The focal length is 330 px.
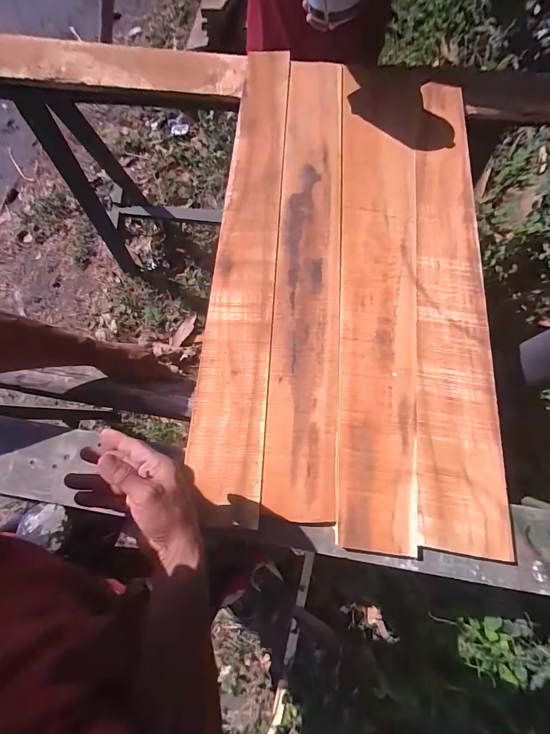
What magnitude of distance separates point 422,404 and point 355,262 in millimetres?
287

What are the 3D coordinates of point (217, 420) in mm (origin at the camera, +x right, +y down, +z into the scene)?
(-94, 87, 546)

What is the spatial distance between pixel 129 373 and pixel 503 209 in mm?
1773

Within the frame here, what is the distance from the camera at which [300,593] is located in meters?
1.129

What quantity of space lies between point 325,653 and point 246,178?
1.367 m

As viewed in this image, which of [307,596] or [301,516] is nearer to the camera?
[301,516]

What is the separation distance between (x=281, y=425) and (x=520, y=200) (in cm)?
172.1

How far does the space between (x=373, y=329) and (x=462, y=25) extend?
2.259 m

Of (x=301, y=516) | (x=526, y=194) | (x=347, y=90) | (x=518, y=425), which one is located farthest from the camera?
(x=526, y=194)

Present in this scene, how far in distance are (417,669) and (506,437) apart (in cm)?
93.6

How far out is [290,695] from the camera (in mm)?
1050

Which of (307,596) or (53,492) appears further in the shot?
(307,596)

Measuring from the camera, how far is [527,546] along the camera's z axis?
0.506 meters

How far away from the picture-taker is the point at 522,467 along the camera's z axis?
4.558 ft

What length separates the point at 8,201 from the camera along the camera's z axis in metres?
1.829

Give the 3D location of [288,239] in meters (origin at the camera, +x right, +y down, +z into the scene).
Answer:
(0.027, -0.244, 0.641)

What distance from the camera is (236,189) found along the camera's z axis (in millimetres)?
679

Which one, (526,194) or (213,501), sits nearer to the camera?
(213,501)

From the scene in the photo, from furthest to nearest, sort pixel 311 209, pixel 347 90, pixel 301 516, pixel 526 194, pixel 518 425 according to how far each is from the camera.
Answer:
pixel 526 194 > pixel 518 425 > pixel 347 90 > pixel 311 209 > pixel 301 516

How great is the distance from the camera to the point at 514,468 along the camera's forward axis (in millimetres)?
1414

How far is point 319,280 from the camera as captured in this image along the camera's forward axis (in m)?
0.613

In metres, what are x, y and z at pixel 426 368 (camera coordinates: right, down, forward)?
(0.259, 0.002, 0.571)

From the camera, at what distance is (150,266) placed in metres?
1.568
